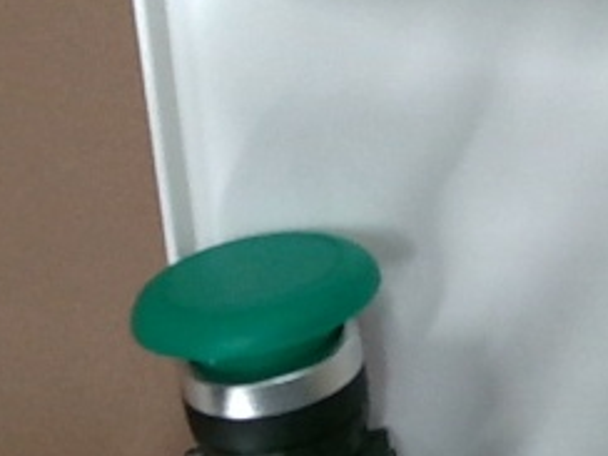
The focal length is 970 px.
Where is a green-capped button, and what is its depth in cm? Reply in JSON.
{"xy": [252, 307], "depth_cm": 16.5}
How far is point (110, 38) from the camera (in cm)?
23.1
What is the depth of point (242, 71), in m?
0.208
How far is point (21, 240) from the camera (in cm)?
25.1
